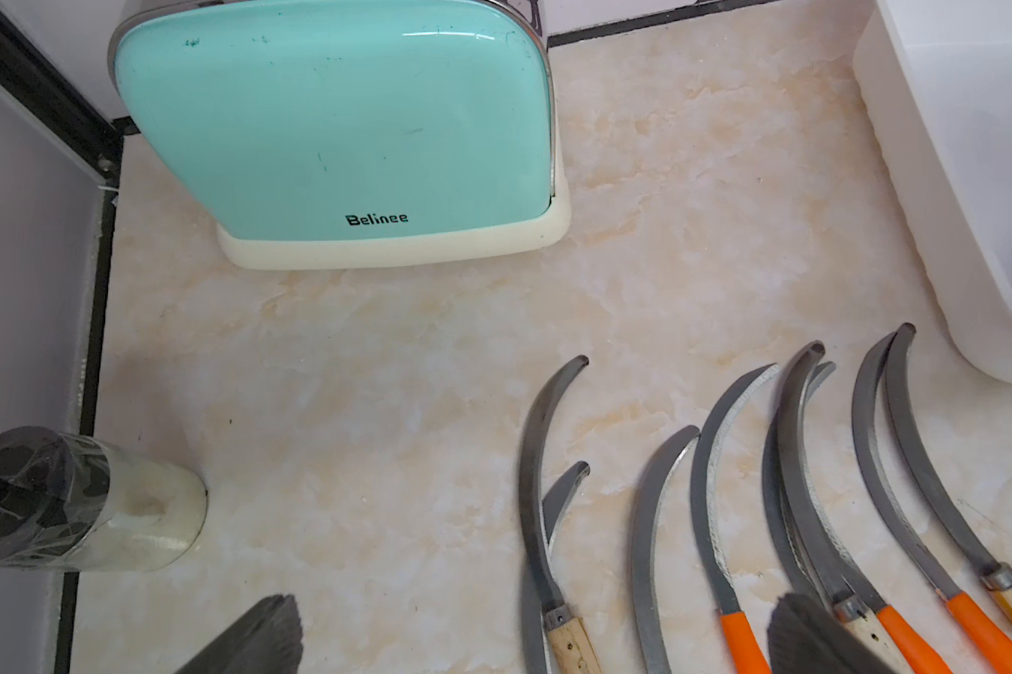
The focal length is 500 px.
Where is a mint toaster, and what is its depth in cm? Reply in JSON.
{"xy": [344, 106], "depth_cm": 27.5}
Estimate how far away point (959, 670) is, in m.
0.295
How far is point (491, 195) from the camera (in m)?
0.348
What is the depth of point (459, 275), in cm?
40.6
